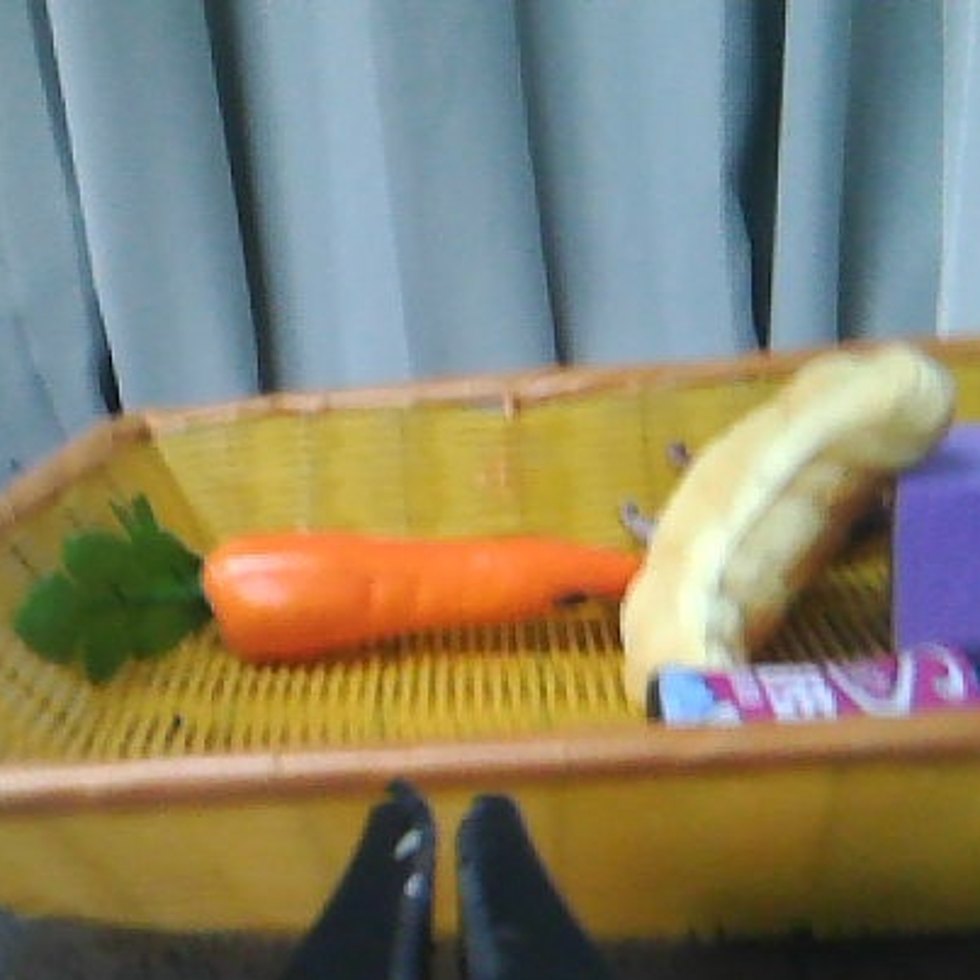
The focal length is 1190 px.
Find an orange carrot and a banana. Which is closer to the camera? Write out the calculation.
Orange carrot: at (302, 594), depth ≈ 35.7 cm
Banana: at (772, 497), depth ≈ 32.2 cm
Comparison: 32.2 < 35.7
Answer: banana
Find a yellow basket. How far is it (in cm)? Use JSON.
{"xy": [188, 796], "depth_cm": 19.8}
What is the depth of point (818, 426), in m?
0.32
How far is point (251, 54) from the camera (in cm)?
59.8
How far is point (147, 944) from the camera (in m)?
0.26
